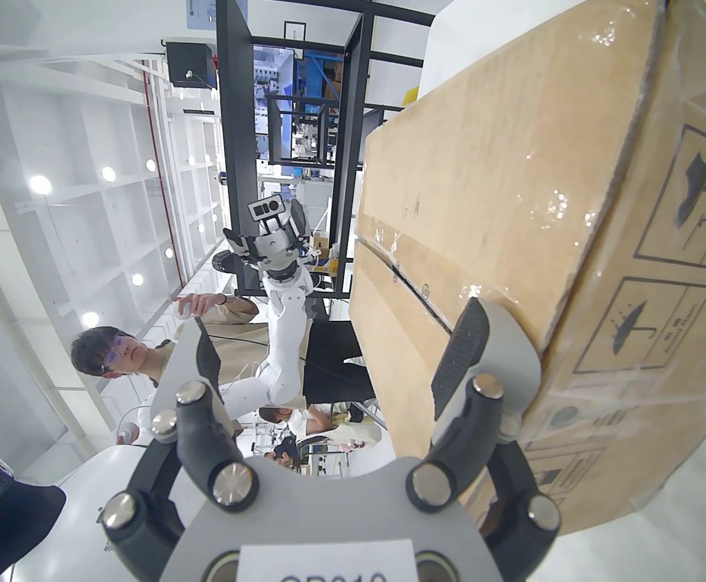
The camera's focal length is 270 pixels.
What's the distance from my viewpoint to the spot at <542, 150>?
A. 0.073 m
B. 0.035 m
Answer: A. 0.073 m
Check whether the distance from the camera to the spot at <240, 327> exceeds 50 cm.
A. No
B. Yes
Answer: B. Yes
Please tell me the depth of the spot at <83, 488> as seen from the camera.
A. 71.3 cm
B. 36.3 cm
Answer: B. 36.3 cm
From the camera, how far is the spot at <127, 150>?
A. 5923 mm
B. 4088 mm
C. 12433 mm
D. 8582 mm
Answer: B. 4088 mm
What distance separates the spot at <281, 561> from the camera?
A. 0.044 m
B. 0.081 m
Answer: A. 0.044 m
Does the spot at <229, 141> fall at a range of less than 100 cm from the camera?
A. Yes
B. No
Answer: A. Yes
